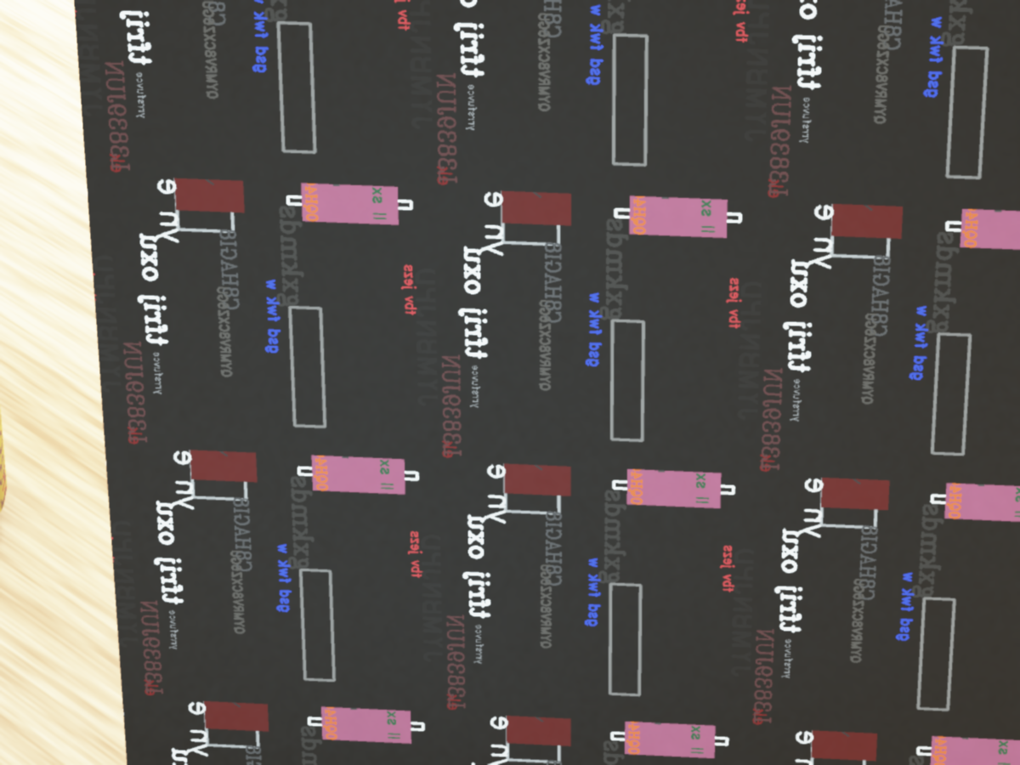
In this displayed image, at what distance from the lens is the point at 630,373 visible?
73.7 centimetres

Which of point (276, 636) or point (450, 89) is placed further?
point (276, 636)

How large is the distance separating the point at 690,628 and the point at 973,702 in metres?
0.051

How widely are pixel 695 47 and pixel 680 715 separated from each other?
5.26 inches

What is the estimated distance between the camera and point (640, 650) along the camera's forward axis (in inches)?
30.27

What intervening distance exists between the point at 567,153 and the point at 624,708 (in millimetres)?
113

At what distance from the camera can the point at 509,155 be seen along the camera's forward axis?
0.716 metres

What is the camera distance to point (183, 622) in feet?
2.540

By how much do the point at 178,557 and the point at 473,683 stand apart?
57 millimetres

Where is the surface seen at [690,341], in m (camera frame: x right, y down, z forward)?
(0.030, -0.007, 0.733)

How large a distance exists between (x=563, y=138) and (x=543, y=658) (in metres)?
0.105

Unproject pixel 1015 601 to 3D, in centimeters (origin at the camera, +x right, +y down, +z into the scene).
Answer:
(8.6, 3.7, 75.6)

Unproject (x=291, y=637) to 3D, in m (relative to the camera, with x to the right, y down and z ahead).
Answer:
(-0.038, 0.045, 0.774)

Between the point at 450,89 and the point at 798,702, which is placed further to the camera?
the point at 798,702

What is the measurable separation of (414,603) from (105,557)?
0.207 m

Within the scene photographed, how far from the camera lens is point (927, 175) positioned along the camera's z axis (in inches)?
28.01

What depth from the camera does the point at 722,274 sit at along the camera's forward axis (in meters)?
0.725

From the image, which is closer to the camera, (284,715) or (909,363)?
(909,363)

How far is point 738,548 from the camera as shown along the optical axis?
75.5 centimetres

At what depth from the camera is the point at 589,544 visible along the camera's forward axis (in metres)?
0.757

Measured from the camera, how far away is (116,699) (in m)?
0.919
